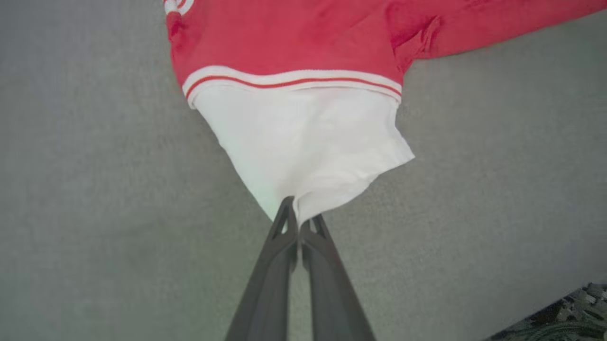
Comparing the white sleeve at (x=308, y=141) and point (x=110, y=70), the more distant object is point (x=110, y=70).
The camera's distance to point (x=64, y=311) comes out to 0.154 m.
Of point (x=482, y=121) and point (x=114, y=151), the one nearer the lens is point (x=114, y=151).
From point (x=452, y=258) to the white sleeve at (x=308, y=141) it is 0.151 m.
